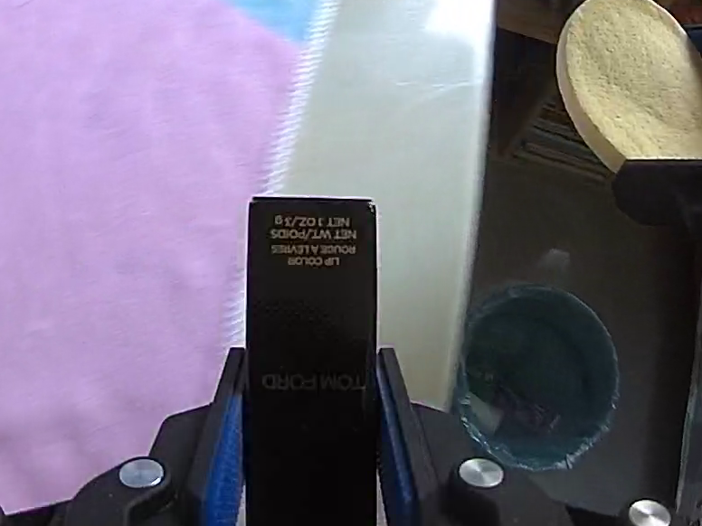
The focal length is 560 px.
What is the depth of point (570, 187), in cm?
104.8
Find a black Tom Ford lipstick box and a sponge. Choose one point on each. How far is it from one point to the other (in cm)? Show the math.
Black Tom Ford lipstick box: pixel (311, 419), depth ≈ 10.2 cm
Sponge: pixel (638, 93), depth ≈ 13.4 cm
Gap in the image plane ≈ 11.9 cm
Depth gap = 13.4 - 10.2 = 3.2 cm
Distance = sqrt(gap in the image plane^2 + depth gap^2) = sqrt(11.9^2 + 3.2^2) = 12.3 cm
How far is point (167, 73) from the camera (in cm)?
20.6
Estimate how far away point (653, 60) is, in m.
0.140
